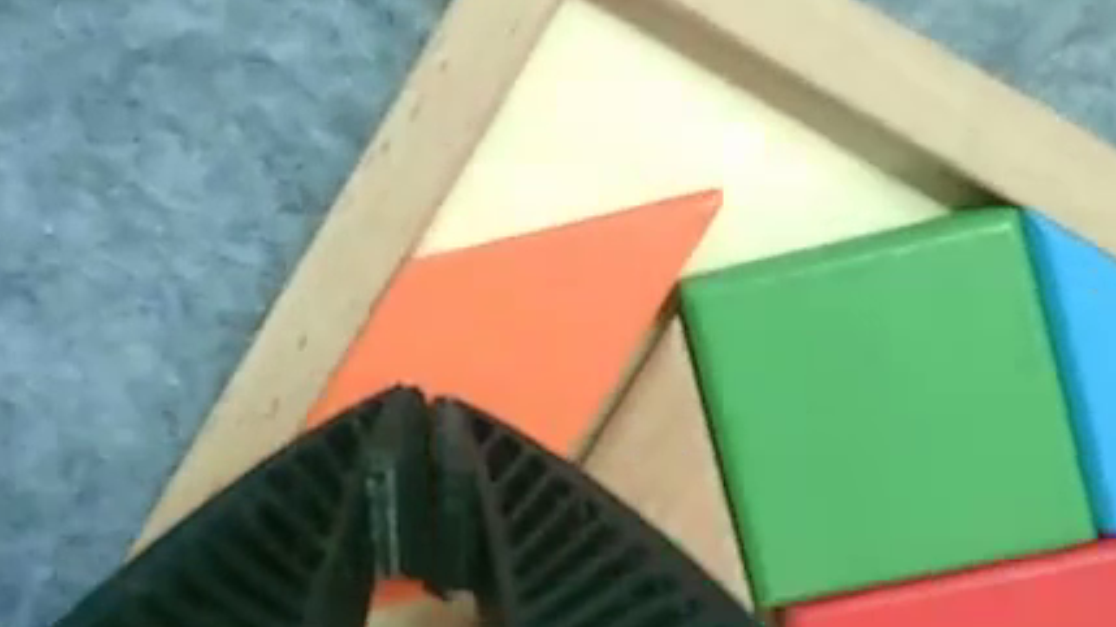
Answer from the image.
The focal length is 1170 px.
Width across the green square, please. (Unit: centimetres)

3.4

